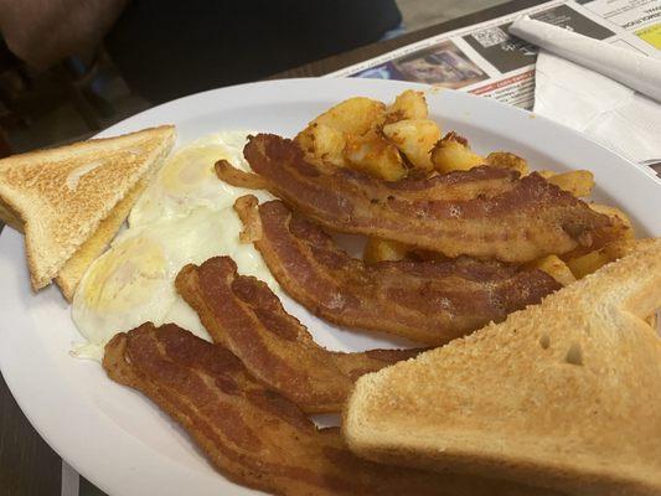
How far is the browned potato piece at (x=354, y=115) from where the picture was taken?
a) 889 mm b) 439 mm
b) 439 mm
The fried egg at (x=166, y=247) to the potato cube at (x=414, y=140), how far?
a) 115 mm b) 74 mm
a) 115 mm
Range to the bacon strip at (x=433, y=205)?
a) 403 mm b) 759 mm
a) 403 mm
